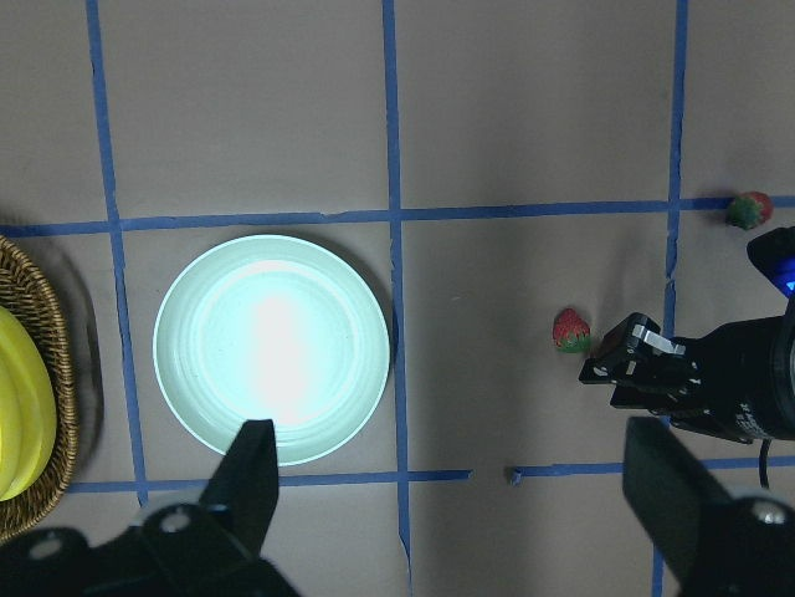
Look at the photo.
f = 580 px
the plate seen at 271,328 distance to camera ... 498 mm
the plate seen at 271,328 side relative to gripper (left/right) ... Left
